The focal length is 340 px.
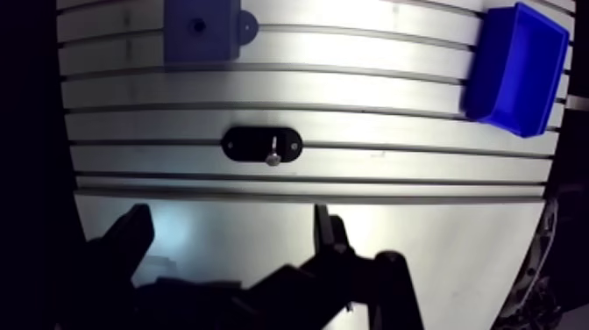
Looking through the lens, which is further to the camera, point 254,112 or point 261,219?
point 261,219

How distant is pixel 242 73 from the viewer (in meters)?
0.403

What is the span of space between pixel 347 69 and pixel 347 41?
3.7cm

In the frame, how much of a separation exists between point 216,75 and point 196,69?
0.029 m

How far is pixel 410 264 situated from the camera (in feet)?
1.667

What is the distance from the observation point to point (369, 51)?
0.394 m

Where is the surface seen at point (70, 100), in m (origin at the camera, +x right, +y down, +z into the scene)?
(-0.323, -0.108, 0.407)

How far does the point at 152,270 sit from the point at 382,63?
47.3 centimetres

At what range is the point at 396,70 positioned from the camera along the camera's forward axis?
0.403 metres

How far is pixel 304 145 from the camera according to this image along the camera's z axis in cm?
44.6

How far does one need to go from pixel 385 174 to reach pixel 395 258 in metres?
0.357

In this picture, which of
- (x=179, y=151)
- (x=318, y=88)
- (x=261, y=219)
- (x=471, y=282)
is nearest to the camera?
(x=318, y=88)

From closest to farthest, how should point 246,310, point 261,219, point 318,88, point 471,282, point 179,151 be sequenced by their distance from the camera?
point 246,310
point 318,88
point 179,151
point 261,219
point 471,282

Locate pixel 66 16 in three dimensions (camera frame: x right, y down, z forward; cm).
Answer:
(-31.9, -22.4, 35.9)

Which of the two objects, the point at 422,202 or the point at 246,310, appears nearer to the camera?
the point at 246,310

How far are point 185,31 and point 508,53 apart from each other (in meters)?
0.369

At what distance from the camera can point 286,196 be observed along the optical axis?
471mm

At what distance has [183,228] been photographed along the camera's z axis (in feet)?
1.563

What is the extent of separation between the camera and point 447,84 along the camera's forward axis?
16.10 inches

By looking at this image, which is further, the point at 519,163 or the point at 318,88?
the point at 519,163

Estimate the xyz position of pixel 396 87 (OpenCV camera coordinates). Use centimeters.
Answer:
(13.7, -11.2, 41.1)

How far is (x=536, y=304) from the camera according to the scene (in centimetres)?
164.9

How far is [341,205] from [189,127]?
0.232m
